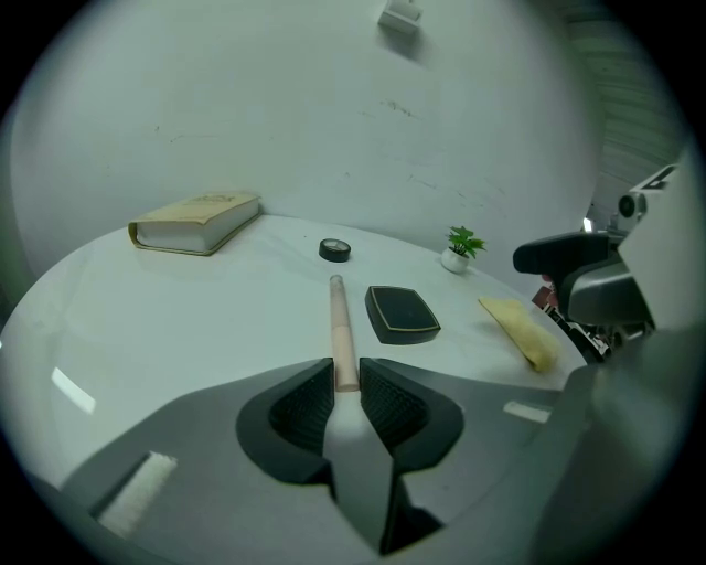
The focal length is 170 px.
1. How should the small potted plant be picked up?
Gently by its white pot, keeping it upright.
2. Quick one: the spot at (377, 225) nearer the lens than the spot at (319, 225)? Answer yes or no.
No
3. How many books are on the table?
There is one book on the table.
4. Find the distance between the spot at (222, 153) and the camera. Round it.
Roughly 27 cm
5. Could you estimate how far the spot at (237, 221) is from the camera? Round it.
Roughly 26 cm
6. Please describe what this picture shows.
A dark gripper is positioned over a white table that holds a thick book, a roll of black tape, a slender pale tube, a dark case with gold trim, a small potted plant and a yellow cloth, with a plain wall behind.
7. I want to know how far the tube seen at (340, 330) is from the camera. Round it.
Roughly 14 cm
